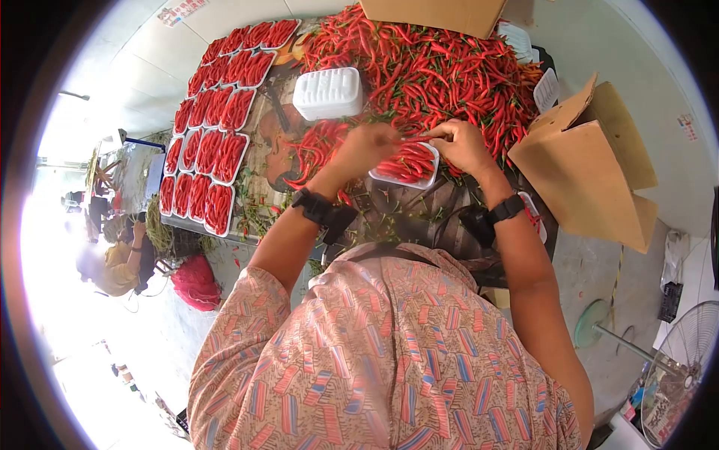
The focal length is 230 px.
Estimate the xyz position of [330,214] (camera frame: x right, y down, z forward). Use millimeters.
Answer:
(-73, -35, 338)

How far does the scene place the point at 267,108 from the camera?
1.514 ft

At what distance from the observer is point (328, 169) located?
1.021 ft

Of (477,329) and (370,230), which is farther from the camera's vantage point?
(370,230)

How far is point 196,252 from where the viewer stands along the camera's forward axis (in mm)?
1164

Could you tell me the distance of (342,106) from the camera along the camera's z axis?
0.395 m

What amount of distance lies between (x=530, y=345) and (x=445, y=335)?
4.90 inches

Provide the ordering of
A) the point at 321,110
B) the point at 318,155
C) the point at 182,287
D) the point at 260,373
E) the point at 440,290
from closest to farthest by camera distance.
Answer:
the point at 260,373 < the point at 440,290 < the point at 321,110 < the point at 318,155 < the point at 182,287

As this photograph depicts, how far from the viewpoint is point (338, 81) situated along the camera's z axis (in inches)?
14.59

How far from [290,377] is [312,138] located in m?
0.451

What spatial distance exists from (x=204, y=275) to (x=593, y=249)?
2.776m

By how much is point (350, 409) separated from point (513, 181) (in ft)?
1.706

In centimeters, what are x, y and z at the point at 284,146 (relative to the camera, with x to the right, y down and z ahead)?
(-22.1, -21.2, 47.0)

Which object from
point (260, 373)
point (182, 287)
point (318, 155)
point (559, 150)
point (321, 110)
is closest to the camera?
point (260, 373)

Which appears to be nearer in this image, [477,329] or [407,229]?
[477,329]

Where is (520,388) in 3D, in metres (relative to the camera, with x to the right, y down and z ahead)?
(0.112, 0.120, 0.129)

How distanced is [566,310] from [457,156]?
1.651 meters

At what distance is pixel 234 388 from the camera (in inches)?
4.75

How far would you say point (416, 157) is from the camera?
42.1 cm

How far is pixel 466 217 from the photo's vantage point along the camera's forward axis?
1.108 ft

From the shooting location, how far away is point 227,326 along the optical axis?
0.185 metres

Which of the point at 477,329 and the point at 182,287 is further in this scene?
the point at 182,287

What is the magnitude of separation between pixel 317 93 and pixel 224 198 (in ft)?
1.072
